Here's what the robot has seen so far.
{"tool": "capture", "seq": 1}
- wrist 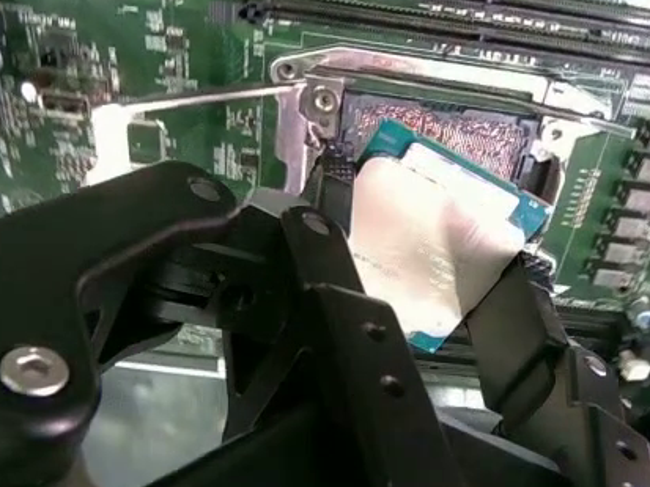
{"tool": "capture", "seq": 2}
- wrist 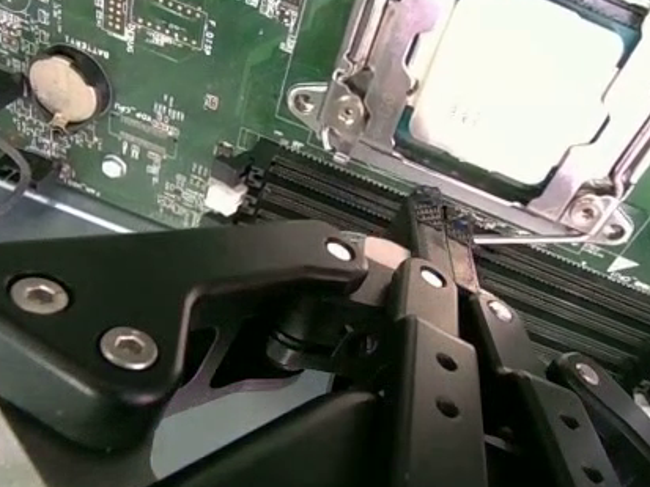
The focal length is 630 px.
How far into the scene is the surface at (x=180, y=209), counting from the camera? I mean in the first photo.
0.099 m
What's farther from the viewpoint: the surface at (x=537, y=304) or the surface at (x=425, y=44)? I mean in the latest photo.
the surface at (x=537, y=304)
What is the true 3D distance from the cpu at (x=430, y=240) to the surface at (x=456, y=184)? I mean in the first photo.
0.015 m
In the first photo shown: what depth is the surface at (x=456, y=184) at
0.139 m
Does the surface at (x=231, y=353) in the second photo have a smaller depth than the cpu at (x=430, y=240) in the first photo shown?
yes
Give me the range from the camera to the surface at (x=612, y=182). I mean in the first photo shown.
0.196 m
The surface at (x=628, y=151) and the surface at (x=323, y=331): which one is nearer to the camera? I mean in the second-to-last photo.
the surface at (x=323, y=331)
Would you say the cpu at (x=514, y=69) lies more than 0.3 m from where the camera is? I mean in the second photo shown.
no
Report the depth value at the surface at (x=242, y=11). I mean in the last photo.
0.164 m
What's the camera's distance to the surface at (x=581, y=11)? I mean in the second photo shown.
0.136 m
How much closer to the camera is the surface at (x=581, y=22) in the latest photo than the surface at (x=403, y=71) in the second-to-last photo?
0.047 m
